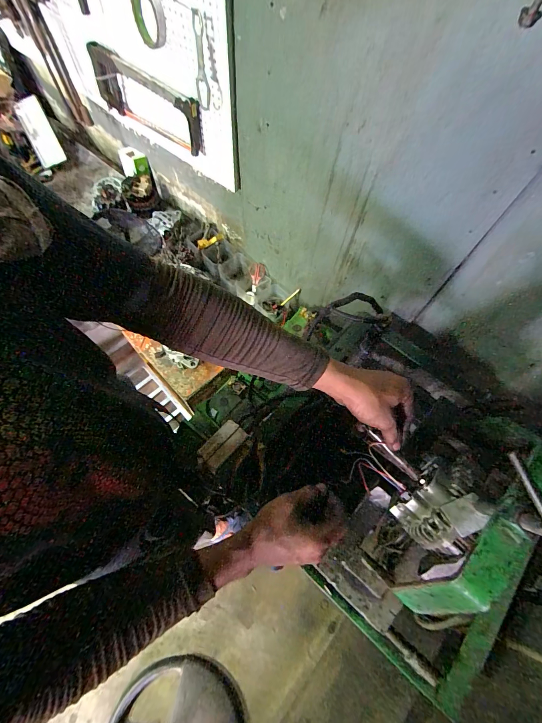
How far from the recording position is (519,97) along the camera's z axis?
0.403 meters

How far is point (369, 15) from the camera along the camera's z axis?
460 millimetres

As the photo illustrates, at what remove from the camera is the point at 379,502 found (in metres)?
0.528

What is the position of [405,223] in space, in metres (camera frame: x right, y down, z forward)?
(0.261, -0.266, 0.602)

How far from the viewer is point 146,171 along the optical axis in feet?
3.819

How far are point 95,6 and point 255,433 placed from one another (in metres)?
1.037

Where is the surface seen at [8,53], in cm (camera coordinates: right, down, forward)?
(-100.7, -118.4, 119.4)

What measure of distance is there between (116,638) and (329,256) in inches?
31.45

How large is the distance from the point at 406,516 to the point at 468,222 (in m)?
0.490

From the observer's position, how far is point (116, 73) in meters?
0.822

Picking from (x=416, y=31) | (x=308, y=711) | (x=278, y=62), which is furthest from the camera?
(x=308, y=711)

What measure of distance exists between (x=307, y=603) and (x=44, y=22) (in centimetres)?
200.8

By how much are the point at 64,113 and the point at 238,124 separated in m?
1.170

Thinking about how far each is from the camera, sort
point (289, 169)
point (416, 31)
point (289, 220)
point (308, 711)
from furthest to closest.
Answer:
point (308, 711)
point (289, 220)
point (289, 169)
point (416, 31)

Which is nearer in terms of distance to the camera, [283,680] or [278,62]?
[278,62]

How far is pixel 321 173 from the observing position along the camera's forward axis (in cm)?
65.4

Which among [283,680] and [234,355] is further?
[283,680]

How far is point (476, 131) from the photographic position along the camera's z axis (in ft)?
1.477

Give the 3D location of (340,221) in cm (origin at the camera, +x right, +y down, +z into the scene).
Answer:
(15.8, -31.9, 70.7)

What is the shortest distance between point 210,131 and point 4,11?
841mm

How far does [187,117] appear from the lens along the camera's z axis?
0.757 m

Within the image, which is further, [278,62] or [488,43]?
[278,62]

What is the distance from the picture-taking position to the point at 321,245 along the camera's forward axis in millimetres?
794
